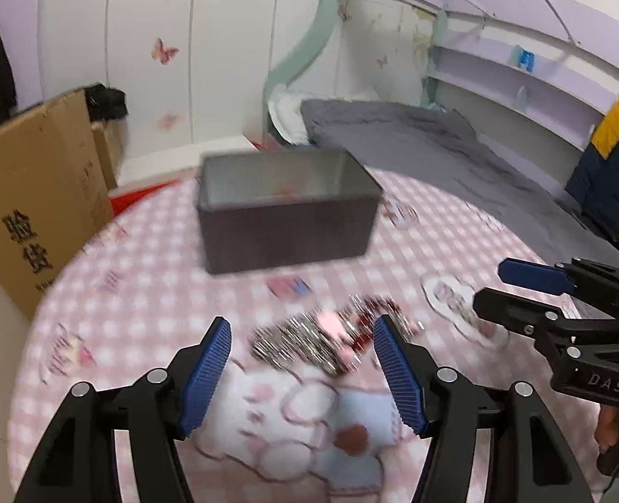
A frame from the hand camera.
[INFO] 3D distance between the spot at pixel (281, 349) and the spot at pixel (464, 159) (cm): 118.1
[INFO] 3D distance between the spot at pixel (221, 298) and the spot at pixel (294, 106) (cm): 124.2
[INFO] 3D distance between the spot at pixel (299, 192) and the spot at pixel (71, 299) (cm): 24.8
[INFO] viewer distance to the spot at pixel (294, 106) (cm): 121.2
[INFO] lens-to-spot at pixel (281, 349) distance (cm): 17.6
